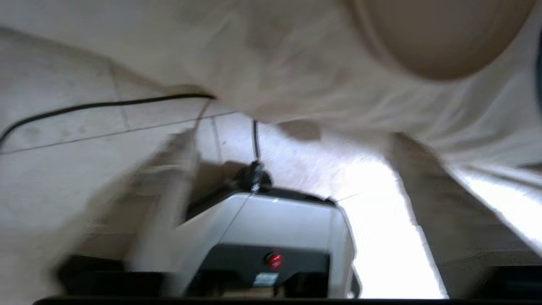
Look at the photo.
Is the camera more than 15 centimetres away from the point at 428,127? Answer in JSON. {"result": true}
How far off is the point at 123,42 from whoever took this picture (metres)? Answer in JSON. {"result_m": 0.188}
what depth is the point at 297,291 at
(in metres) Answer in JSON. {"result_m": 0.559}
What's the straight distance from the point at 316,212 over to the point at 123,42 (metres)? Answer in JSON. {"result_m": 0.425}
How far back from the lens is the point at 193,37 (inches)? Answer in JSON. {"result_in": 7.2}
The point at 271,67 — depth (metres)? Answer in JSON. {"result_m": 0.211}
